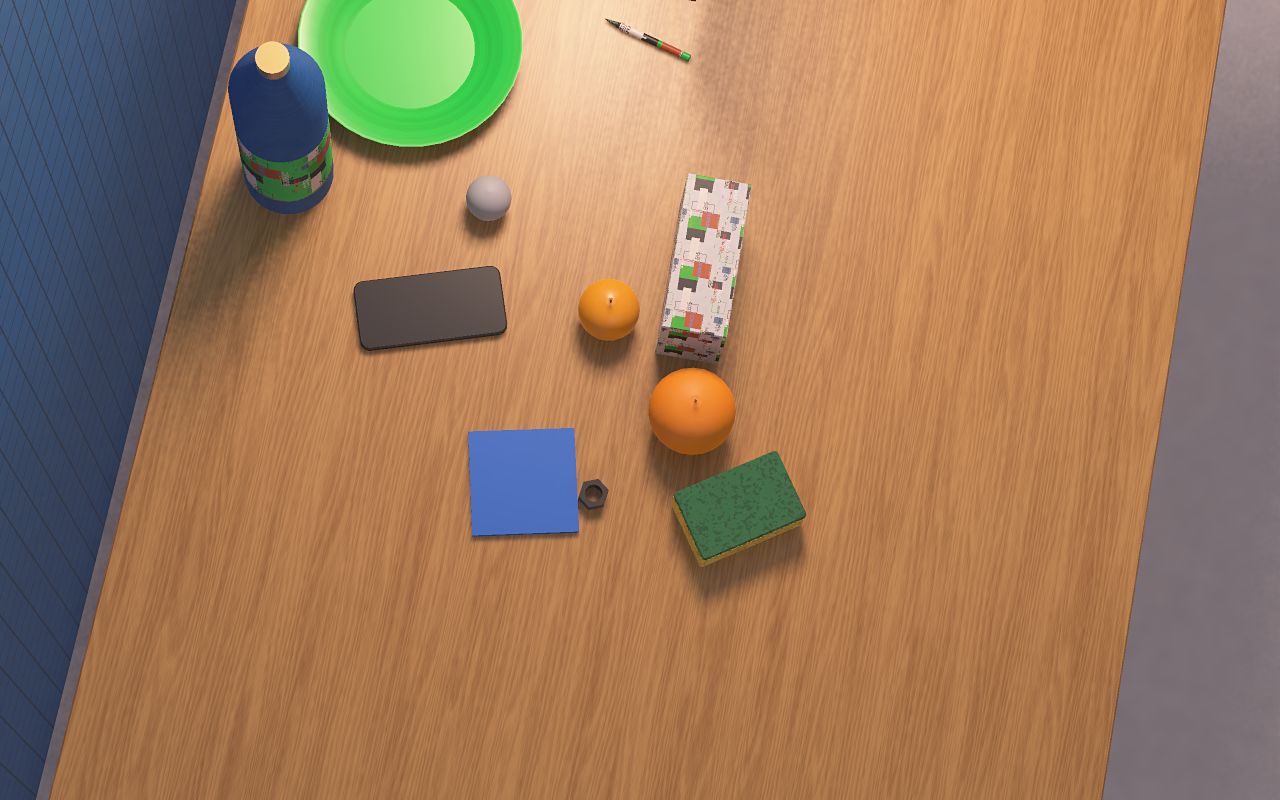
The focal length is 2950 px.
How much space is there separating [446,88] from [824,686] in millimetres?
699

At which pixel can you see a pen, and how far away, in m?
(651, 40), 2.957 m

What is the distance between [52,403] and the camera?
10.498ft

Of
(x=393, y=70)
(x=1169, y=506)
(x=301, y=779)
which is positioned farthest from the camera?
(x=1169, y=506)

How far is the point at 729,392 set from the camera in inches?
111.02

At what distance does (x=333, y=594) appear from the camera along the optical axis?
2803mm

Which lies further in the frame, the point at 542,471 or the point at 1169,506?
the point at 1169,506

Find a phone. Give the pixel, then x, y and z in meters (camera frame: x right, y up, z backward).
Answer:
[430,308], at (-0.204, 0.089, -2.871)

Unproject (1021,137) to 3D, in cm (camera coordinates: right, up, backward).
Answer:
(38.3, 26.4, -296.6)

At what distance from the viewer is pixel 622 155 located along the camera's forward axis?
9.620 feet

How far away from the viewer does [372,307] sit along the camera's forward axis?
2867 mm

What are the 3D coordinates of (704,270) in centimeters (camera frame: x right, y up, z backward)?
(6.1, 12.3, -280.7)

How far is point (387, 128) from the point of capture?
290.6cm

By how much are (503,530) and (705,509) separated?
0.639ft

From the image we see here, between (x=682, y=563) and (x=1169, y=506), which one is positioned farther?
(x=1169, y=506)

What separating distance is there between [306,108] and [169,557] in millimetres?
459

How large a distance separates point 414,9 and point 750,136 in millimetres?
359

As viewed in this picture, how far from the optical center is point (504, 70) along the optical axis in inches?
115.19

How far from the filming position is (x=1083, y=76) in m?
2.99
